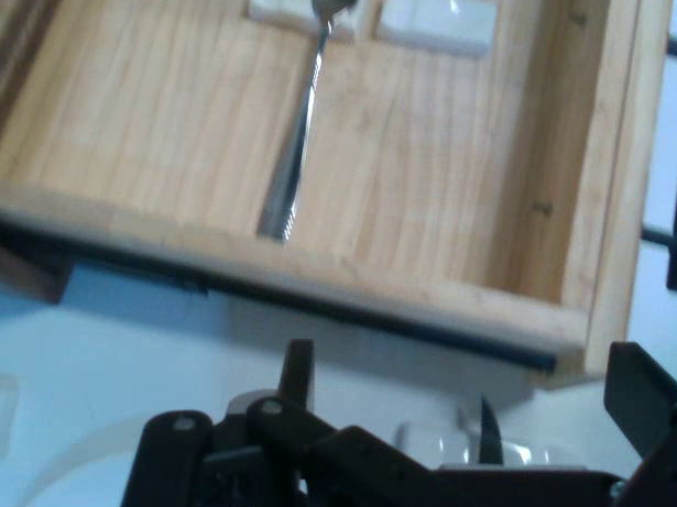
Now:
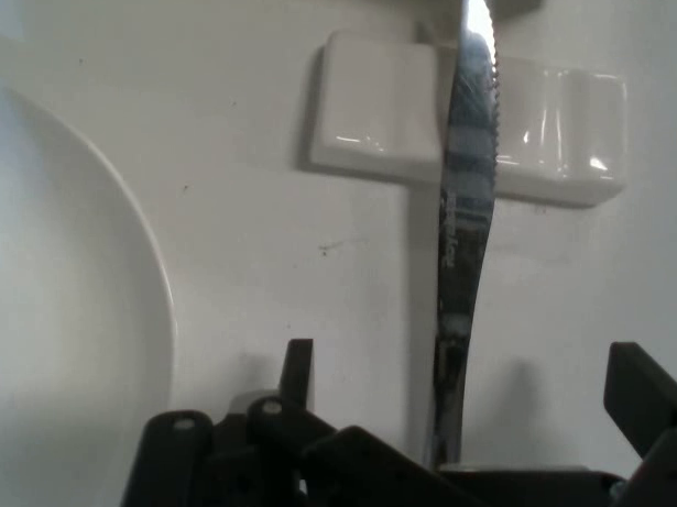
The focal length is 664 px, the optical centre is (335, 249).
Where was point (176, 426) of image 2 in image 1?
on the gripper
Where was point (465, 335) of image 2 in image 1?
out of view
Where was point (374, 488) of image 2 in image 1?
on the gripper
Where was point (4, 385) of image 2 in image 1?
out of view
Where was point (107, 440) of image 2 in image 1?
out of view
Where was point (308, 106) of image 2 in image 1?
hidden
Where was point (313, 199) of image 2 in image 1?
out of view
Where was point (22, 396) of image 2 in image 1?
out of view
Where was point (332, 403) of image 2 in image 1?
out of view
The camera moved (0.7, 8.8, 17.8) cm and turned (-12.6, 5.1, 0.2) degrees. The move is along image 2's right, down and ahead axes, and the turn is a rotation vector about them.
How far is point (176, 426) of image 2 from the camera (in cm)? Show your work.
Same point in image 1: it moves with the camera, so can't triangulate
Depth: about 12.0 cm
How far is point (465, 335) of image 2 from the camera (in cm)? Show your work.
Same point in image 1: out of view, so can't triangulate
Depth: about 21.0 cm
